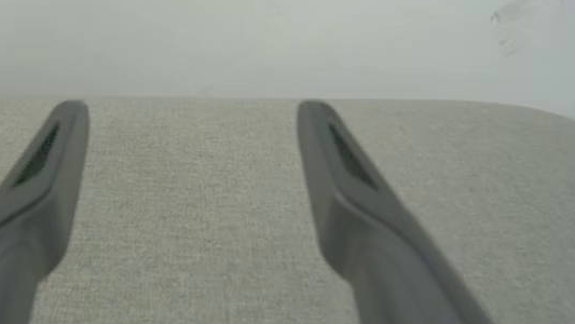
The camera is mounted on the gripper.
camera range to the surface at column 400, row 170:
37.0 centimetres.
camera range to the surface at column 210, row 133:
38.3 centimetres.
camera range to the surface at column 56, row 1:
54.4 centimetres.
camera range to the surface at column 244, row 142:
37.9 centimetres.
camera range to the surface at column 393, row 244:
8.0 centimetres.
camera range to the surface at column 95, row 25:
56.6 centimetres.
